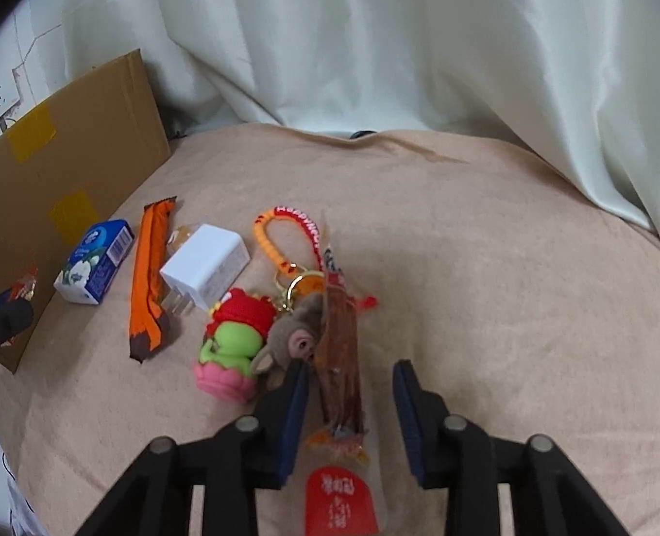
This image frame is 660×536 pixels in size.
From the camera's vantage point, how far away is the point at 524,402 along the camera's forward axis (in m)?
0.106

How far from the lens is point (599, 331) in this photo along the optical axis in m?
0.117

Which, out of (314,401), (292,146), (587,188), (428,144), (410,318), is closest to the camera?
(314,401)

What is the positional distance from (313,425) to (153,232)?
16.9cm

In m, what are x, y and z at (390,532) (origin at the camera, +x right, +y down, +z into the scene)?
(0.022, 0.101, 0.080)

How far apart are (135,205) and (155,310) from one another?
0.183 metres

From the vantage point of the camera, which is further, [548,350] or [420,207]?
[420,207]

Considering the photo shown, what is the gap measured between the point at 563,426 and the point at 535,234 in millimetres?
129

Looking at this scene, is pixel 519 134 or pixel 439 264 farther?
pixel 519 134

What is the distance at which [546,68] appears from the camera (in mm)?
124

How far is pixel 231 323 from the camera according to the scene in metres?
0.127

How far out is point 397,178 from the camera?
8.84 inches

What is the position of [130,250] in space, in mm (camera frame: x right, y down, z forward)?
(-170, -18, 215)

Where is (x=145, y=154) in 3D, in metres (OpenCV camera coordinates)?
(-0.218, -0.137, 0.287)

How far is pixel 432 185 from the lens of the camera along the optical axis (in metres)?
0.215

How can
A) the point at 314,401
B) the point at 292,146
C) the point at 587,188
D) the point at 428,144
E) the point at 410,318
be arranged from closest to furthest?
the point at 314,401
the point at 410,318
the point at 587,188
the point at 428,144
the point at 292,146

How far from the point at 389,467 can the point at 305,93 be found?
1.039 feet

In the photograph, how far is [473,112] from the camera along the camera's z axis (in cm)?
21.9

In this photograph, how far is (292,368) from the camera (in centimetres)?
10.3

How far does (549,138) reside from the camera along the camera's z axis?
0.163 m

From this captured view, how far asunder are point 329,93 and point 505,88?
172 millimetres

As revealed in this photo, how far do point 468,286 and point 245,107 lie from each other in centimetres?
29.7

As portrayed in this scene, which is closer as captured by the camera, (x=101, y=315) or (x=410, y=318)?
(x=410, y=318)
